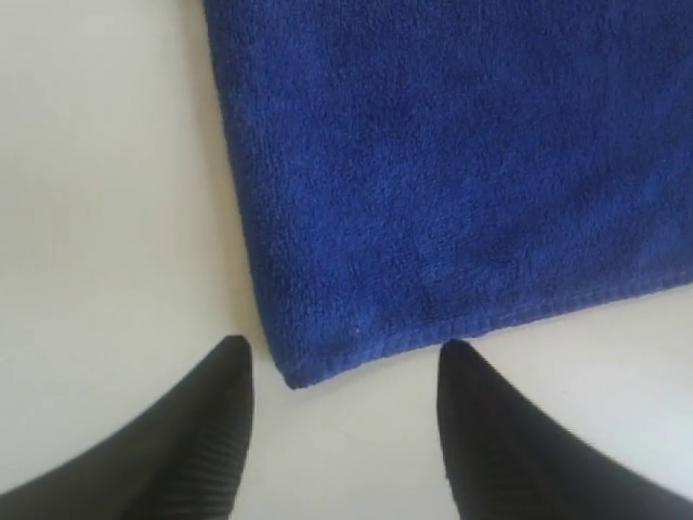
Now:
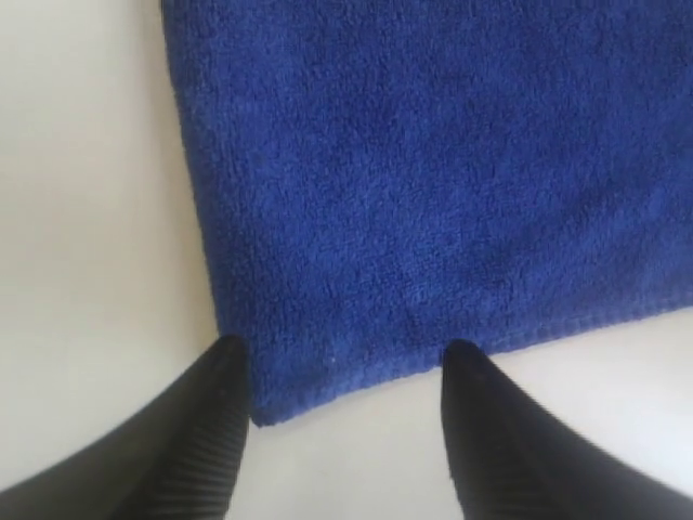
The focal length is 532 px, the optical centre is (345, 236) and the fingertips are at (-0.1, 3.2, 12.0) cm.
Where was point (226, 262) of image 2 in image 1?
[265, 243]
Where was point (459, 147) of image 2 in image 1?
[470, 140]
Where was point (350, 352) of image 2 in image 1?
[372, 324]
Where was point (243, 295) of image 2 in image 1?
[279, 272]
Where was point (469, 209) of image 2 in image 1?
[478, 196]
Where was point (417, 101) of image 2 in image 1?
[431, 98]
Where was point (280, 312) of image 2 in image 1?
[311, 288]
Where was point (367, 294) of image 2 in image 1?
[387, 273]
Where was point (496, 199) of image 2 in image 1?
[503, 187]
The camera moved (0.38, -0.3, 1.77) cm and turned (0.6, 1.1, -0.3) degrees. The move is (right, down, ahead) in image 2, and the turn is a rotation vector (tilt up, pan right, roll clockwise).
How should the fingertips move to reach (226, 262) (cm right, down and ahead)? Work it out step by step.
In image 1: (265, 243)
Lens distortion: small
Corrected for the turn = (265, 243) rotated by (-0.6, -1.1, 0.3) degrees = (254, 248)
Disparity in x = 254 - 226 = 28 px
Pixels from centre = 254 - 345 = -91 px
Depth = (focal length * move right - pixels from centre * move ahead) / disparity = (532 * 0.38 - (-91) * 1.77) / 28 = (202.16 - (-161.07)) / 28 = 363.23 / 28 = 13.0 cm
Right of the camera = (x - centre x) * depth / focal length = (226 - 345) * 13.0 / 532 = -2.9 cm
Down from the camera = (y - centre y) * depth / focal length = (262 - 236) * 13.0 / 532 = 0.6 cm
From the fingertips = (right, down, depth) - fingertips = (-2.9, 0.6, 13.0) - (-0.1, 3.2, 12.0) = (-2.8, -2.6, 1.0) cm
Between the fingers? no
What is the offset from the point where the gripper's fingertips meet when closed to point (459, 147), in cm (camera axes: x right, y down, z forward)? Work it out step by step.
In image 1: (470, 140)
Lens distortion: small
Corrected for the turn = (470, 140) rotated by (-0.6, -1.1, 0.3) degrees = (460, 147)
Disparity in x = 460 - 459 = 1 px, too small to triangulate
Depth ≈ 15.7 cm
Right of the camera = (x - centre x) * depth / focal length = (459 - 345) * 15.7 / 532 = 3.4 cm
Down from the camera = (y - centre y) * depth / focal length = (147 - 236) * 15.7 / 532 = -2.6 cm
From the fingertips = (right, down, depth) - fingertips = (3.4, -2.6, 15.7) - (-0.1, 3.2, 12.0) = (3.5, -5.8, 3.7) cm
Between the fingers? no
